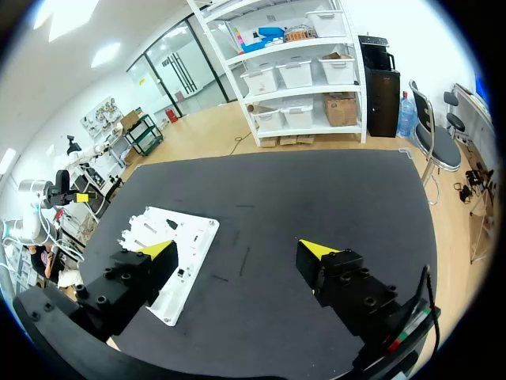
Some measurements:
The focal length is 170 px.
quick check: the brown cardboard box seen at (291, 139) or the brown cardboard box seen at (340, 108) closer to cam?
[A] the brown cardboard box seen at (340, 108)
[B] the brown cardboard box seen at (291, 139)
[A]

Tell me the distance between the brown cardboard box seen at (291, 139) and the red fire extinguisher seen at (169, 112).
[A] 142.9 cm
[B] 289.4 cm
[B]

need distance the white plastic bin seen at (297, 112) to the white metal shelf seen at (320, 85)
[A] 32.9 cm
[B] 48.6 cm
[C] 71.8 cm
[A]

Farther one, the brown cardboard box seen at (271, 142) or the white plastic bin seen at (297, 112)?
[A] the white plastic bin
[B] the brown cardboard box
[B]

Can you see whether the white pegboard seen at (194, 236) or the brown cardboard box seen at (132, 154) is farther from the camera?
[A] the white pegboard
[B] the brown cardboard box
[B]

